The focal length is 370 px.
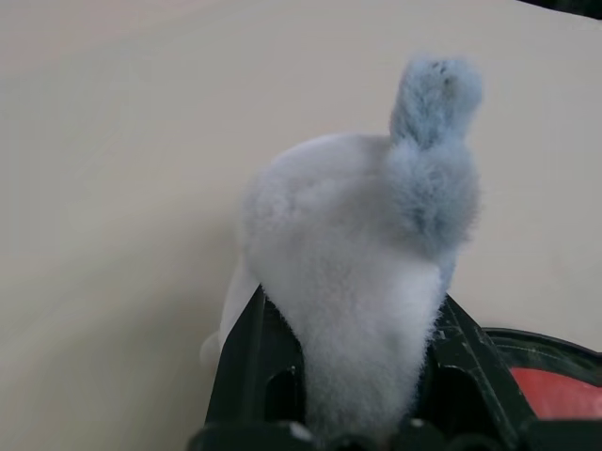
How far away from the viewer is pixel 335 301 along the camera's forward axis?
0.062 metres

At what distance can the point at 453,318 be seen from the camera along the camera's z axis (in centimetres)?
6.6

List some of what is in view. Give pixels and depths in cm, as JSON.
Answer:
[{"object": "fluffy grey-blue plush charm", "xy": [367, 283], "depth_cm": 6.1}]

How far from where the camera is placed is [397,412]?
0.192 feet

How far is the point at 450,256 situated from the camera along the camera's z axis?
0.062m

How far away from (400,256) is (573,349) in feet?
0.519

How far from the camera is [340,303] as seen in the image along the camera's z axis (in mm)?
61

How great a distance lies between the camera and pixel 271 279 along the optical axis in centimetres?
7.1

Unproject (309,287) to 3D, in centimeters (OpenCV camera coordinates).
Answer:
(0.1, 1.0, 6.5)

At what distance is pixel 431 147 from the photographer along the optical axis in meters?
0.063

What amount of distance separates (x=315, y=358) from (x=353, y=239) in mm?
21

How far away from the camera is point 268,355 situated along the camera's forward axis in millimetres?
59

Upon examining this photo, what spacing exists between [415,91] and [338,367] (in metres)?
0.048

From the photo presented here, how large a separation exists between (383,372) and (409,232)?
2.3 cm

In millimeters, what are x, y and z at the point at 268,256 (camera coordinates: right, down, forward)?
(-7, 6, 73)

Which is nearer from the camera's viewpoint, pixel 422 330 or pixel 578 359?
pixel 422 330

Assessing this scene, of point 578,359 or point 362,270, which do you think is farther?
point 578,359
